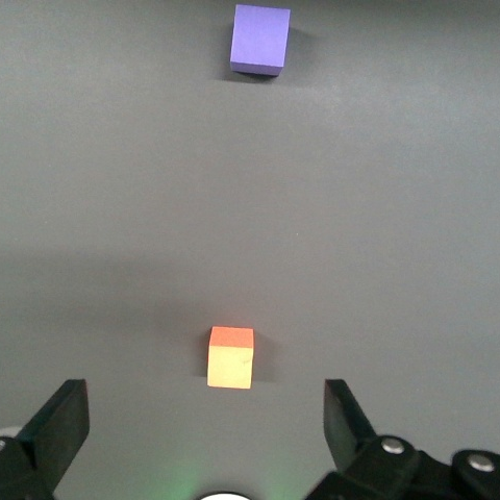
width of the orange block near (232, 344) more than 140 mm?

No.

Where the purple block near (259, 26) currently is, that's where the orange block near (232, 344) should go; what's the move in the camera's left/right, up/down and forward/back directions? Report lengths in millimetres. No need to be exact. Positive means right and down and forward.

+28, -376, -108

